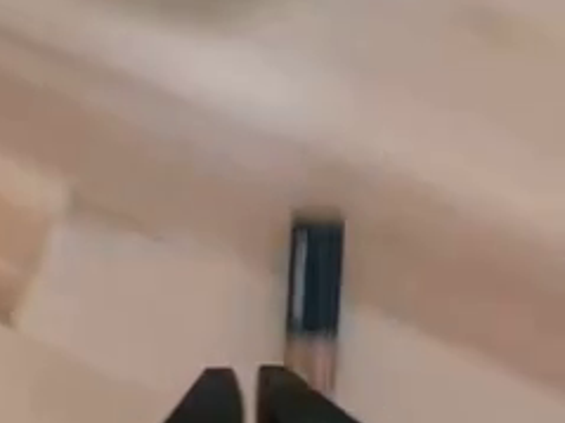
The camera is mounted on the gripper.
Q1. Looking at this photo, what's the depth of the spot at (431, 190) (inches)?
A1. 8.5 in, roughly.

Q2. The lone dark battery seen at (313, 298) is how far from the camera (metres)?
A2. Looks like 0.203 m.

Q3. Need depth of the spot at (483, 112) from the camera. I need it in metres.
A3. Depth: 0.218 m.

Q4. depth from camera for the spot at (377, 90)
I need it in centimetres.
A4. Close to 21.8 cm.

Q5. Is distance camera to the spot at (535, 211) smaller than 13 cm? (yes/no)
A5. No.

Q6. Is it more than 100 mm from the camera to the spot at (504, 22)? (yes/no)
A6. Yes.

